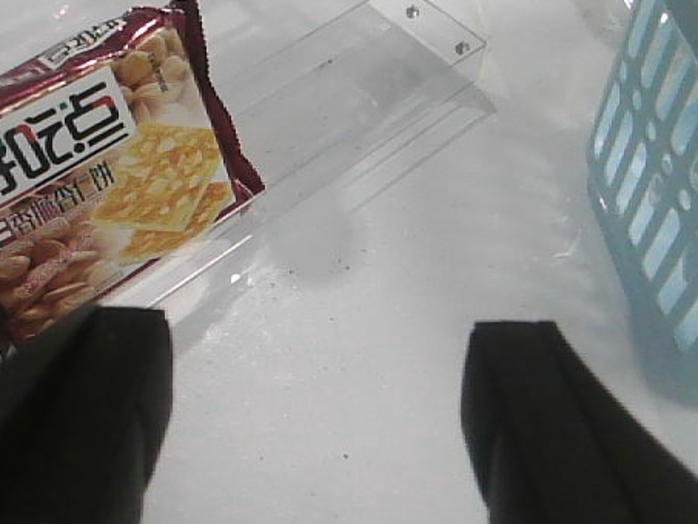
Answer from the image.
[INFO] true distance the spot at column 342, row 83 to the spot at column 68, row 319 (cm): 38.9
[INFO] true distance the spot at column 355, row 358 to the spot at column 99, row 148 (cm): 15.8
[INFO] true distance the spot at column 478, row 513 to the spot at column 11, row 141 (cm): 25.1
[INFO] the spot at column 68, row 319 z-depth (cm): 10.6
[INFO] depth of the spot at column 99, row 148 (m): 0.320
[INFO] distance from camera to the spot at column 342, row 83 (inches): 18.7
